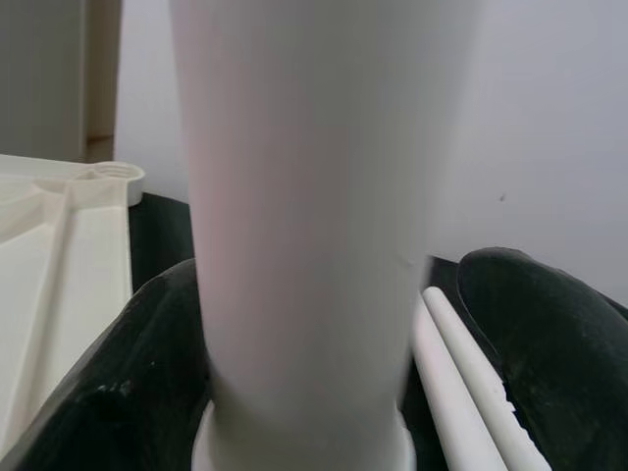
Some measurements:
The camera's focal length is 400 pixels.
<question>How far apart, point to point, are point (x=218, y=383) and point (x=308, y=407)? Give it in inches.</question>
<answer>about 0.6 inches</answer>
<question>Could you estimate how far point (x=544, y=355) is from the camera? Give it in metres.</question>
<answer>about 0.068 metres</answer>
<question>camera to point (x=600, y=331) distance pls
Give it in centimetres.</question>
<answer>about 6.2 centimetres</answer>
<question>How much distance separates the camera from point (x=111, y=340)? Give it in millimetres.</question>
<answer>about 62 millimetres</answer>
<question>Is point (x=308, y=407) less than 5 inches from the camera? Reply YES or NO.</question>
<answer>YES</answer>
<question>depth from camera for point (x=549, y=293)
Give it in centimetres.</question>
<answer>about 7.2 centimetres</answer>
